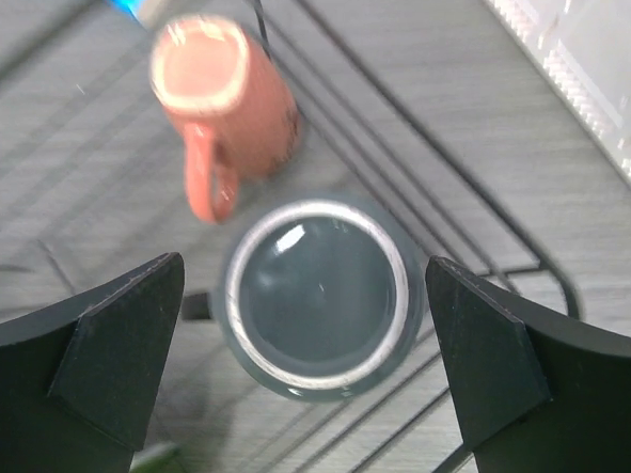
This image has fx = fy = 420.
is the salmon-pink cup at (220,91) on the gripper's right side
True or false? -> False
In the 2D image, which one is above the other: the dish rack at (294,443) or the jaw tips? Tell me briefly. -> The jaw tips appear above the dish rack at (294,443) in the 2D image.
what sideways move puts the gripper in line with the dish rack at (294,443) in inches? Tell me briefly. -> Maybe 0.3 inches left.
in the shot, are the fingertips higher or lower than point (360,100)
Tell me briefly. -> The fingertips are lower in the shot.
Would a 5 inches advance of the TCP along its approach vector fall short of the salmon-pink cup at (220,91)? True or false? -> False
